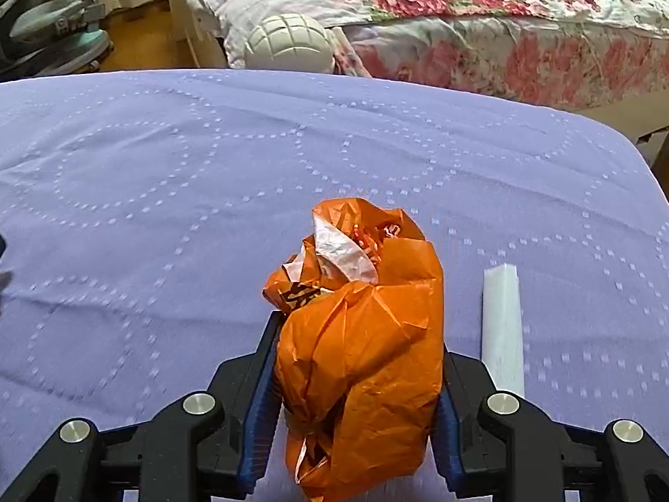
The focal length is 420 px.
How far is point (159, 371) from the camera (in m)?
0.149
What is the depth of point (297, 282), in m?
0.108
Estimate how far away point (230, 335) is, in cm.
16.3
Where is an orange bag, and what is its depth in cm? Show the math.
Pixel: (361, 292)
Edge pixels: (276, 360), (442, 338)
Apparent size = sqrt((442 - 276)^2 + (360 - 338)^2) = 167 px
Physical size: about 3.7 cm
Depth = focal length * physical size / apparent size = 420 * 3.7 / 167 = 9.3 cm
